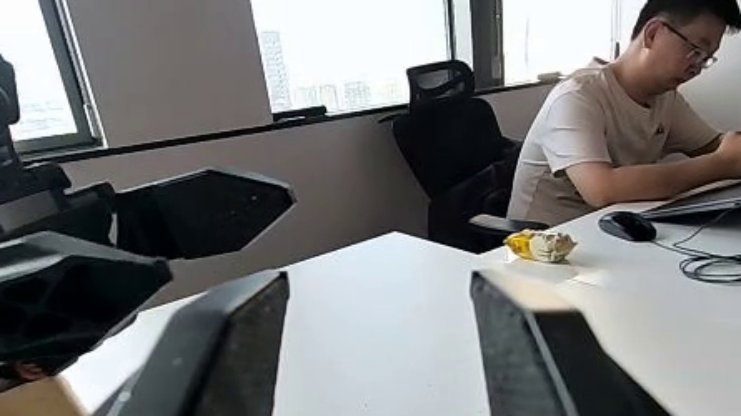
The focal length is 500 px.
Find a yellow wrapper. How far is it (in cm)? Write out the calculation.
Pixel: (533, 245)
Opposite edges: (505, 242), (571, 249)
Size in the image = sqrt((571 - 505)**2 + (249 - 242)**2) = 66 px
Actual size ~ 9.1 cm
Depth = focal length * actual size / size in the image = 500 * 9.1 / 66 = 68.9 cm
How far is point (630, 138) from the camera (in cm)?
107.2
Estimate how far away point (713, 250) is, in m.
0.645
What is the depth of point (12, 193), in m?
0.178
